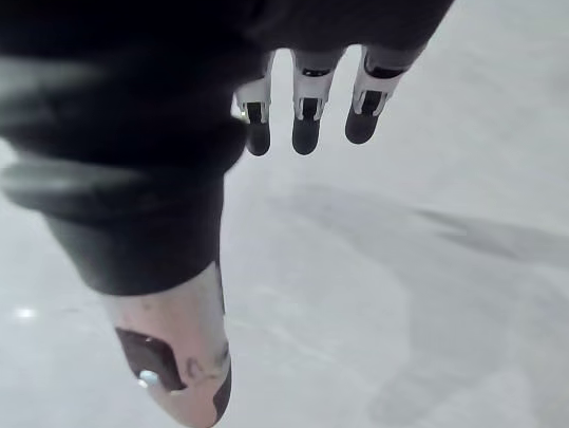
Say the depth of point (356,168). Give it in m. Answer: 0.254 meters
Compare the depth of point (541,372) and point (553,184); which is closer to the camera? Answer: point (541,372)
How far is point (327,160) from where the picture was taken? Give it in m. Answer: 0.249 meters
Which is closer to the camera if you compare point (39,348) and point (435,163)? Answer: point (39,348)
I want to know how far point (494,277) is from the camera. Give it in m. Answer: 0.246 meters
